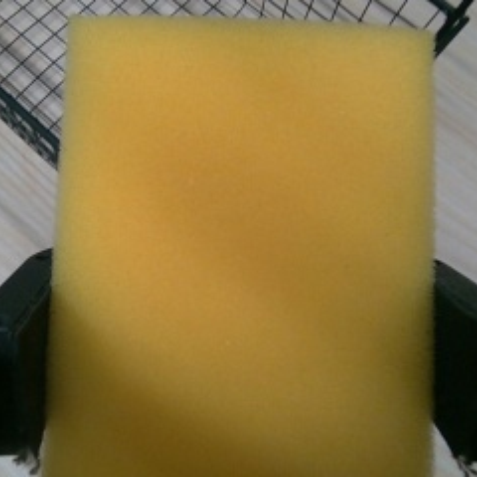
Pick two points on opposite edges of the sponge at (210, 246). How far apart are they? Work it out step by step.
Physical span ≈ 6.5 cm
Edge pixels: (56, 246), (432, 246)
Span in the image = 432 - 56 = 376 px
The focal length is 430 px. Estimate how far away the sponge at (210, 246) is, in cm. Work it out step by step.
Distance from the camera = focal length × physical span / span in the image = 430 × 6.5 / 376 = 7.4 cm
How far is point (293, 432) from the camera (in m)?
0.072
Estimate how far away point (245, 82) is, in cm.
7.1
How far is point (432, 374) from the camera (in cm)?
7.6
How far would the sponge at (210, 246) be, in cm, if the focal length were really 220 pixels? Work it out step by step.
Distance from the camera = focal length × physical span / span in the image = 220 × 6.5 / 376 = 3.8 cm
